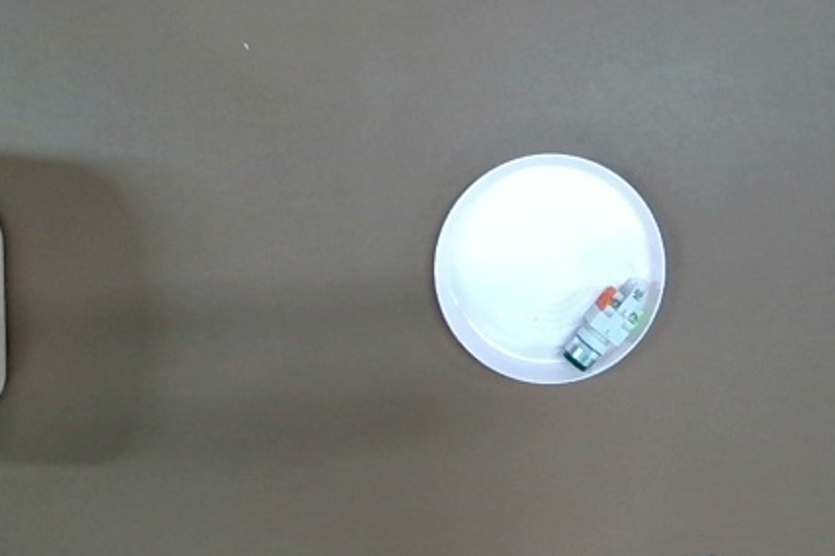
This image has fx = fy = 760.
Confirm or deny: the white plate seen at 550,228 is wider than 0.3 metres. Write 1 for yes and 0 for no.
0
